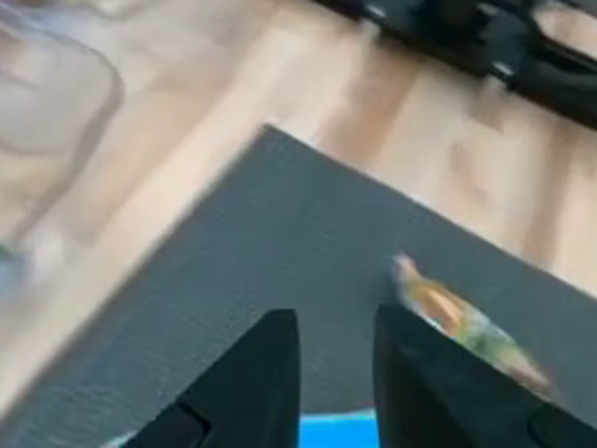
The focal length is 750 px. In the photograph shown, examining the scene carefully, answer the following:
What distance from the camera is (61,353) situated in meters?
0.352

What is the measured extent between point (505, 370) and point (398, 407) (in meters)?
0.327

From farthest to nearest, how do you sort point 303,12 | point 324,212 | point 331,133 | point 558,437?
1. point 303,12
2. point 331,133
3. point 324,212
4. point 558,437

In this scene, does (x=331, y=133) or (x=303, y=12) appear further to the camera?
(x=303, y=12)

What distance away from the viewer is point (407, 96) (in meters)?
0.565

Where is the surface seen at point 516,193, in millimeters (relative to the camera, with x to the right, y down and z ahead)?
(150, -21, 522)

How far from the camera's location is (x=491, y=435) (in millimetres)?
69

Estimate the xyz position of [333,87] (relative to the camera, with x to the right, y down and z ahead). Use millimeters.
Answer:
(25, -100, 550)

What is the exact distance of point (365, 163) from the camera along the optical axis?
502mm

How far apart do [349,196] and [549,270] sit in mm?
135

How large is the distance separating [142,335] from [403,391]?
30.0 cm

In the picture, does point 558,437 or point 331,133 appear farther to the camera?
point 331,133

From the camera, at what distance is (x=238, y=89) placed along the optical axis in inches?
20.48

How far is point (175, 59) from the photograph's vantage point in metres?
0.523

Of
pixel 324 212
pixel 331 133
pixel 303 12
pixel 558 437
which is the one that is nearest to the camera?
pixel 558 437

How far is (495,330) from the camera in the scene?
1.355ft

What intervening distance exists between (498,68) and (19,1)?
0.356 meters

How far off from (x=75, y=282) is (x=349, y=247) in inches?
6.27

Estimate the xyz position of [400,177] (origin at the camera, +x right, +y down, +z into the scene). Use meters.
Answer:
(0.067, -0.031, 0.502)

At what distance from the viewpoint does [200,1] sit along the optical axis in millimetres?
580

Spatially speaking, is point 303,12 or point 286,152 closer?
point 286,152

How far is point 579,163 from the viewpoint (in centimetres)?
56.4

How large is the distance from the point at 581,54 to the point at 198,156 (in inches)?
13.88
